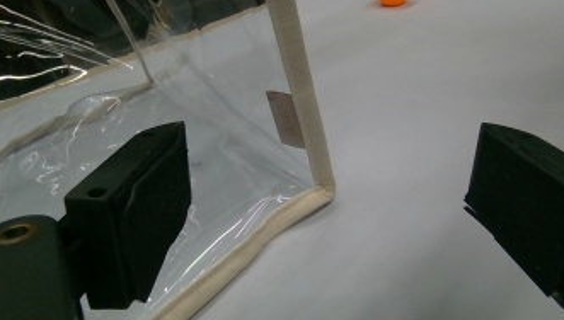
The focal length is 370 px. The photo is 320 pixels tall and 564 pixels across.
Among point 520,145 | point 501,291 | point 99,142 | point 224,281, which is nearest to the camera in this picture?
point 520,145

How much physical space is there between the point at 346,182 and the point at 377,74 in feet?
0.455

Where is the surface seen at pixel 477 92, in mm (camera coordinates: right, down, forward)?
(144, -49, 261)

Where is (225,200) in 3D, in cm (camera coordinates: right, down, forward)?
(-3.2, 2.3, 21.6)

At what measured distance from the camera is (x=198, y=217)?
208mm

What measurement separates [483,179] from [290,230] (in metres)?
0.112

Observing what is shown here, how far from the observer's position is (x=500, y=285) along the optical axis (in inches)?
5.76

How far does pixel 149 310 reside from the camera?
16.7 cm

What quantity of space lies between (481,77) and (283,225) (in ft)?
0.662

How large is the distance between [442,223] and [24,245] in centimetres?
16.4

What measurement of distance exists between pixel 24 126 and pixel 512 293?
38.4cm

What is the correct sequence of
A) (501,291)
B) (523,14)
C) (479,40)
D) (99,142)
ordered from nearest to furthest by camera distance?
(501,291)
(99,142)
(479,40)
(523,14)

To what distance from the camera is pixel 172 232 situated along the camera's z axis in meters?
0.094

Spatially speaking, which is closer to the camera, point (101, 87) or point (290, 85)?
point (290, 85)

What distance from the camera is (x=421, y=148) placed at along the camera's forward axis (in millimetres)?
221

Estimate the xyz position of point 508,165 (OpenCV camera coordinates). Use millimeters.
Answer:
(53, 1, 83)

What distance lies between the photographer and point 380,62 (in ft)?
1.067

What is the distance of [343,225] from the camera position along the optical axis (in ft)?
0.610

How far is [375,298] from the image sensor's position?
152 mm

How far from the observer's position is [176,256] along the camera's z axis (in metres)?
0.190

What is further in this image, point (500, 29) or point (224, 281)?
point (500, 29)

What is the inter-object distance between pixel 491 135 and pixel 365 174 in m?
0.125

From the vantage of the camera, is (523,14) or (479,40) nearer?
(479,40)
